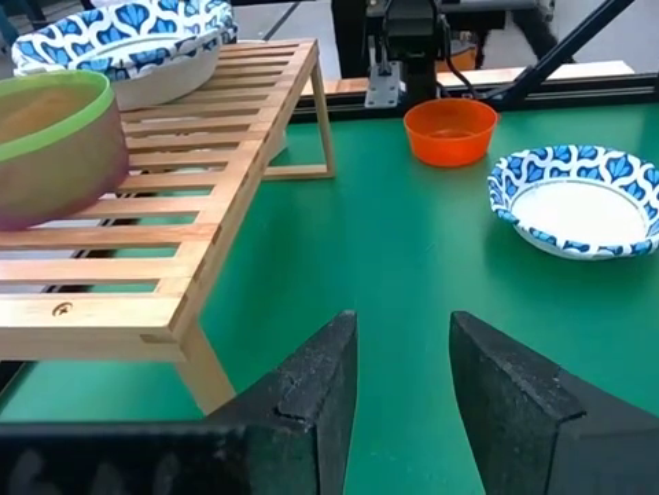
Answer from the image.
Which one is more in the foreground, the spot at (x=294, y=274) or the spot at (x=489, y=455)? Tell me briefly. Going with the spot at (x=489, y=455).
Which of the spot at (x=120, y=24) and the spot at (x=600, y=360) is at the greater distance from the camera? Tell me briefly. The spot at (x=120, y=24) is more distant.
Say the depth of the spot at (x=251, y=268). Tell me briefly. Maybe 47.7 centimeters.
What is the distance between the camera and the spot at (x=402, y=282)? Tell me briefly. About 42.7 centimeters from the camera.
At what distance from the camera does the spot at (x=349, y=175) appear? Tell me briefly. 58.9 centimeters.
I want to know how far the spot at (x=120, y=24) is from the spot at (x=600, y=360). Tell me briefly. I get 52.6 centimeters.
